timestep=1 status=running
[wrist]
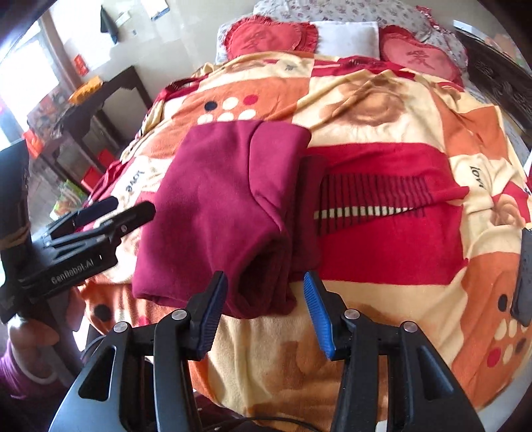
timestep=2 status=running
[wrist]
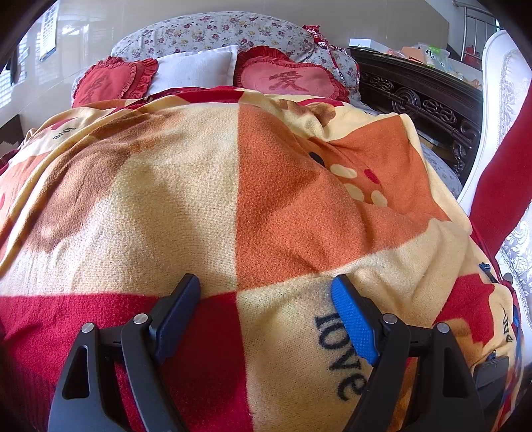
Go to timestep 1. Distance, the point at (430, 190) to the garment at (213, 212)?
around 26.4 centimetres
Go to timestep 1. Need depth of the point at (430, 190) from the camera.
around 19.9 centimetres
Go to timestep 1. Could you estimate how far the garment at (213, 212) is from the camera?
around 19.7 centimetres
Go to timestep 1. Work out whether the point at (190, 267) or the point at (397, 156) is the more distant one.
the point at (397, 156)
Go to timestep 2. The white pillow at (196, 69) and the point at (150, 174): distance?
around 60.0 centimetres
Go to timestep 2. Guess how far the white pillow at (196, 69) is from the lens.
around 48.9 centimetres
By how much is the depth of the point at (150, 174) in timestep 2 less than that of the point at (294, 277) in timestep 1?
7.0 centimetres
